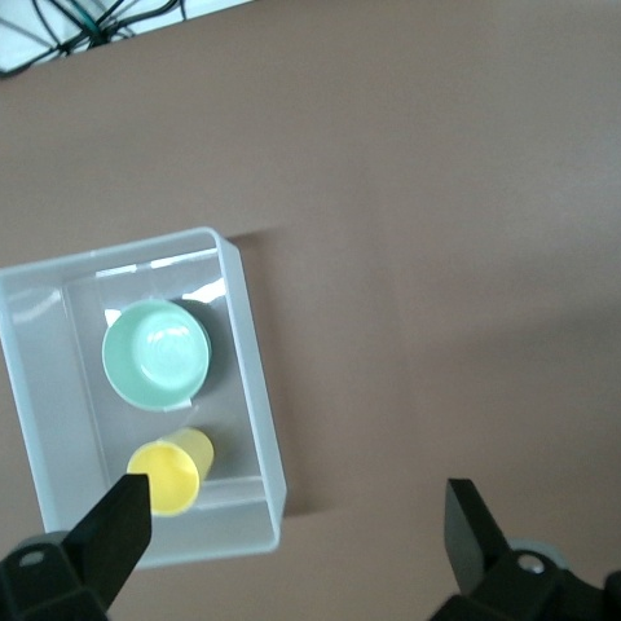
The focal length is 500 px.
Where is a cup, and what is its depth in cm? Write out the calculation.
Pixel: (176, 462)
Edge pixels: (159, 440), (195, 500)
Size in pixels = sqrt((195 - 159)^2 + (500 - 440)^2) = 70 px
Actual size: about 7.1 cm
Depth = focal length * actual size / size in pixels = 500 * 7.1 / 70 = 50.7 cm
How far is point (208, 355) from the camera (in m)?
0.56
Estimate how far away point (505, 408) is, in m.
0.56
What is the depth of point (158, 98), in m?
0.57
